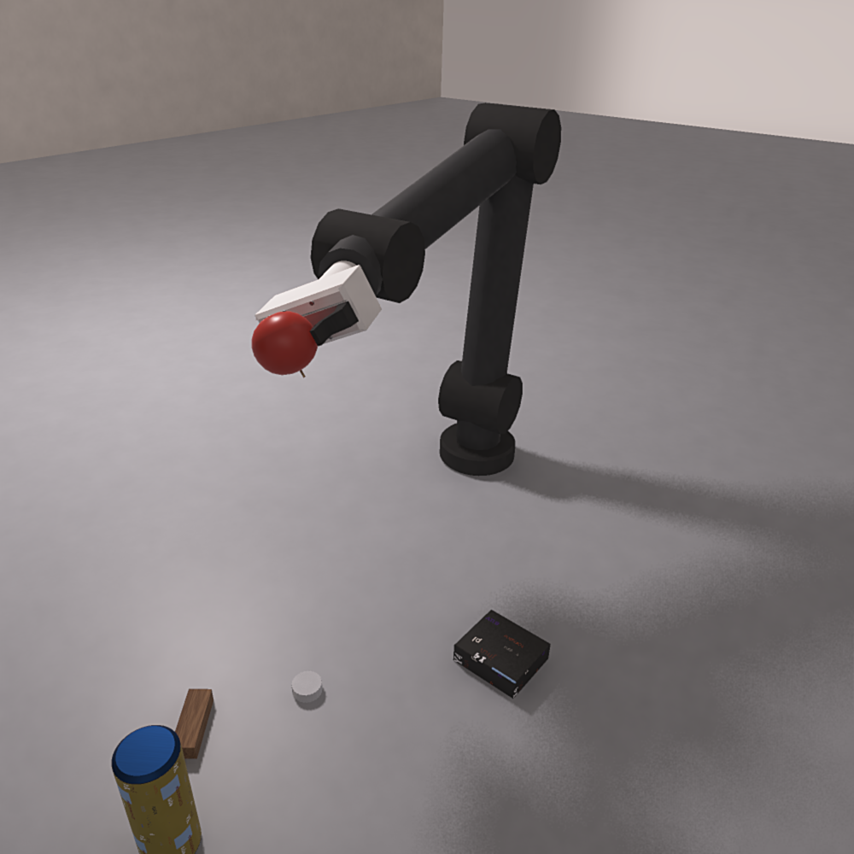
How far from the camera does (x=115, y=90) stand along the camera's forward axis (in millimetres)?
3363

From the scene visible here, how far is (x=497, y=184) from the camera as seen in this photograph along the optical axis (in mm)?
954

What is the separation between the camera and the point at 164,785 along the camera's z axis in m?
0.579

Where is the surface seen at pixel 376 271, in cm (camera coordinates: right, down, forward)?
(-5.7, -17.4, 81.1)

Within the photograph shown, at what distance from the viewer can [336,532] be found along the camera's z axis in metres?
1.036

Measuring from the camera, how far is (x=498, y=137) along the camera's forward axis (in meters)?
0.950

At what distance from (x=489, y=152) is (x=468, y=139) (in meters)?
0.062

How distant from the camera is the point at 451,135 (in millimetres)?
3928

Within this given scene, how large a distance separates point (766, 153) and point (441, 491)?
341.7cm

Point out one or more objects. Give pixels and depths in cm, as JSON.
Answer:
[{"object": "can", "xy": [156, 792], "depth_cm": 57.7}, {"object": "block", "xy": [194, 721], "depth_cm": 74.4}]

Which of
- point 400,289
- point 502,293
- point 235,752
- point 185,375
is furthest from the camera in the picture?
point 185,375

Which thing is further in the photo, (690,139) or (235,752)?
(690,139)

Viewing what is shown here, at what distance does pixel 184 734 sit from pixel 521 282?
4.898ft

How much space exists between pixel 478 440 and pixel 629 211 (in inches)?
70.66

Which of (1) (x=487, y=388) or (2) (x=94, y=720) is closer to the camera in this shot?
(2) (x=94, y=720)

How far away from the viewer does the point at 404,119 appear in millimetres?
4356

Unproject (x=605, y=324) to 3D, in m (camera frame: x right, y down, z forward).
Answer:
(0.422, -0.243, 1.718)

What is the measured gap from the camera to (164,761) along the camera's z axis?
57.8cm
